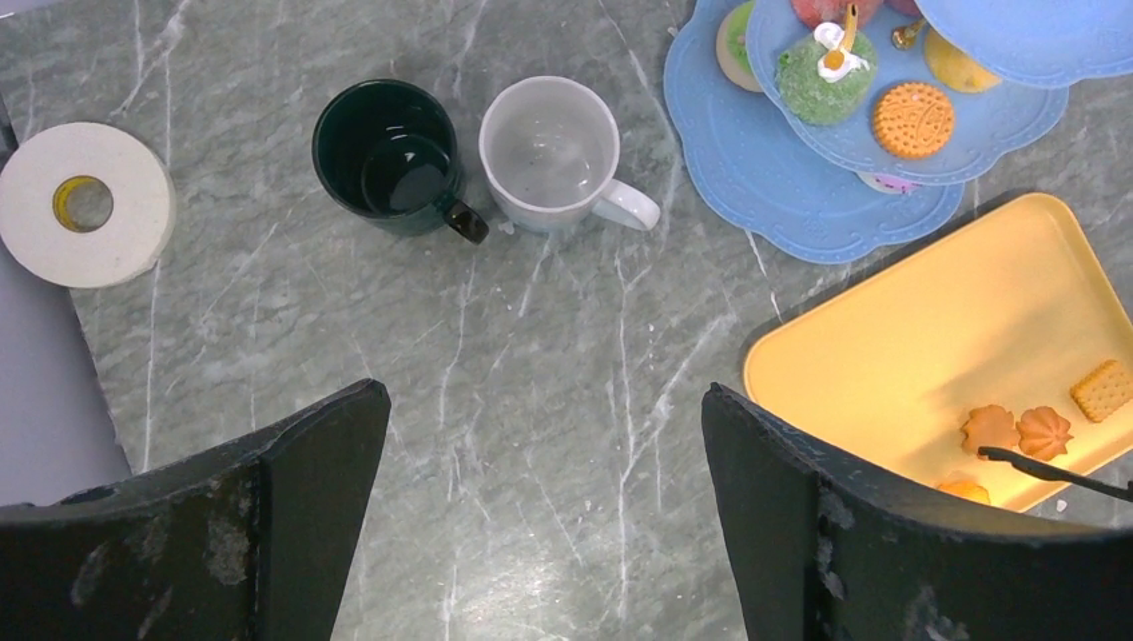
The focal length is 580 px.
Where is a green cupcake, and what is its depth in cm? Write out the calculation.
Location: (819, 100)
Edge pixels: (776, 81), (874, 78)
Apparent size = sqrt((874 - 776)**2 + (81 - 78)**2) = 98 px
True size ~ 5.4 cm
Depth = focal length * true size / apparent size = 580 * 5.4 / 98 = 32.0 cm
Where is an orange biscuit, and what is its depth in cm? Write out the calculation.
Location: (914, 114)
Edge pixels: (873, 120), (954, 120)
Apparent size = 954 - 873 = 81 px
True size ~ 5.0 cm
Depth = focal length * true size / apparent size = 580 * 5.0 / 81 = 35.8 cm
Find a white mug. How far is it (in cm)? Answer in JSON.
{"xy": [548, 130], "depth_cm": 41.3}
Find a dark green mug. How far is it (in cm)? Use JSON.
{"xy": [384, 146], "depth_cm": 41.5}
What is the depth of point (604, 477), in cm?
44.6
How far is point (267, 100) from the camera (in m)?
0.438
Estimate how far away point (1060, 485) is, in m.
0.463
